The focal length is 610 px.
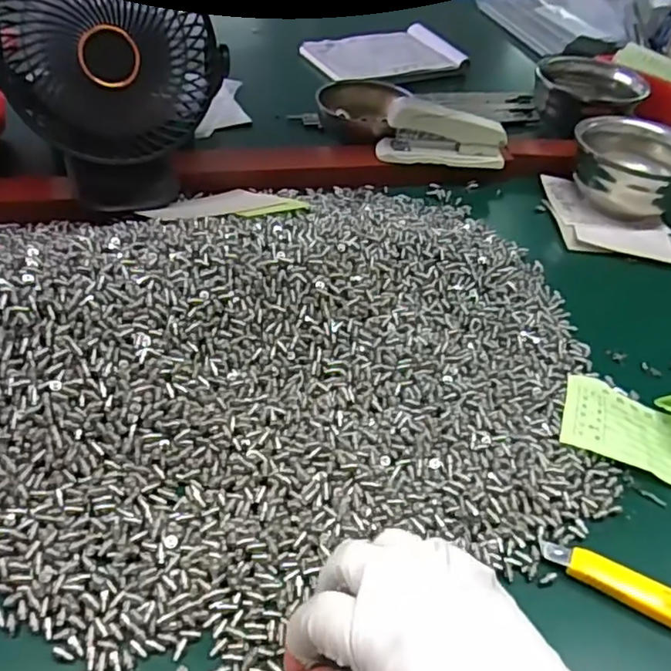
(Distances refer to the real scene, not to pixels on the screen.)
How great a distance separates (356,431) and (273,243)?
15.4cm

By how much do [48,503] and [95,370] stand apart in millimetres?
76

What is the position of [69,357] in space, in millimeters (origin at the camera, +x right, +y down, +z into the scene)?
(-155, 13, 354)

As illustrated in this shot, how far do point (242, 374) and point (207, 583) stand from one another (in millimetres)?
132

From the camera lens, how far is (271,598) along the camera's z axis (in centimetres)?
29.7

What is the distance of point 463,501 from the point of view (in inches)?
13.41

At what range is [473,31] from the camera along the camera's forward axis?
1080mm

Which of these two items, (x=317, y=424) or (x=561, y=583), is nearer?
(x=561, y=583)

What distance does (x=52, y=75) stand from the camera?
448 millimetres

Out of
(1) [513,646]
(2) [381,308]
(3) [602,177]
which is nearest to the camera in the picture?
(1) [513,646]

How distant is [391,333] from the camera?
0.426 meters

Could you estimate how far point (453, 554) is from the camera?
27.1 centimetres

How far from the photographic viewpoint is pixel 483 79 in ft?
3.622

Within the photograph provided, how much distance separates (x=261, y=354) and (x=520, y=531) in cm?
19.0

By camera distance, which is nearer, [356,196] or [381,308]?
[381,308]

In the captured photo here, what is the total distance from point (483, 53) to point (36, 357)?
39.37 inches

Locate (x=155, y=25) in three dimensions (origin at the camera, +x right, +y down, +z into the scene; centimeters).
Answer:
(-14.0, -24.2, 47.4)

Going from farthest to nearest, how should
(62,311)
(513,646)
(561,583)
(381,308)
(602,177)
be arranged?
(602,177) → (381,308) → (62,311) → (561,583) → (513,646)

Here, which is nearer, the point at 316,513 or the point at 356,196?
the point at 316,513

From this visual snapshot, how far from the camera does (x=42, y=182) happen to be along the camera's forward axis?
628 mm

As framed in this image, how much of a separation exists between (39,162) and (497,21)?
811 mm

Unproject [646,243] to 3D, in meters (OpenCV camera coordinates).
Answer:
(0.290, -0.086, 0.566)

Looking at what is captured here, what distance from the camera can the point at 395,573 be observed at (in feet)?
0.828
